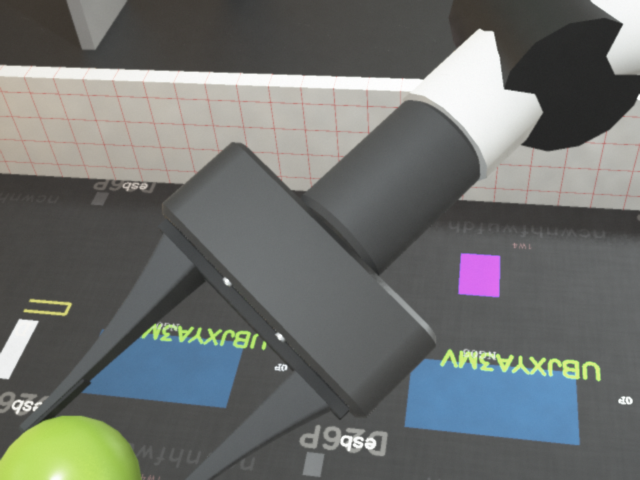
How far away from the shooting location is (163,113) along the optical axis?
0.892 metres

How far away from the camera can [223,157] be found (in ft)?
1.226

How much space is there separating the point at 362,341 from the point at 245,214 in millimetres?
76

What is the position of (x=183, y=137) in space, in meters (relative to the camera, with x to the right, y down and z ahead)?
(-0.151, -0.114, 0.912)

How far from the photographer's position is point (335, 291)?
1.164 ft

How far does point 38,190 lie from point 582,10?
76.3 centimetres

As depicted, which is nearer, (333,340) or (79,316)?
(333,340)

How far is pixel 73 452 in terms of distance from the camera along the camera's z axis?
0.328 m

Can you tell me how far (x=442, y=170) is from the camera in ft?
1.197

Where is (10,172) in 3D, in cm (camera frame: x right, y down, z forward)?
(-37.6, -8.2, 99.9)

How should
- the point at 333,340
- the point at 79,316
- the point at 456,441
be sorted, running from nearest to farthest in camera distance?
the point at 333,340, the point at 456,441, the point at 79,316

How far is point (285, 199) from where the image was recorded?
0.366 metres

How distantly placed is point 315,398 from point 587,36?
0.195 meters

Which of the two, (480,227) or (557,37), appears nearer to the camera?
(557,37)

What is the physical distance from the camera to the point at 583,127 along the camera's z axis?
39.4cm

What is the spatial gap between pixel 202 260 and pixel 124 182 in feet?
2.085

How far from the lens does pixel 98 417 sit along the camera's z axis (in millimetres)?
741

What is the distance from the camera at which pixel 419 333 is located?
0.350m

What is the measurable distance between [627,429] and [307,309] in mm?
451

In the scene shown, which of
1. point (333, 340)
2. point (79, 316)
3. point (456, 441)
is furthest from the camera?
point (79, 316)

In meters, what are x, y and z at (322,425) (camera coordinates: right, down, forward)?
(0.002, 0.162, 0.718)

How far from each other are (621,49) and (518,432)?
419 millimetres

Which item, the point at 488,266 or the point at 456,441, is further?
the point at 488,266
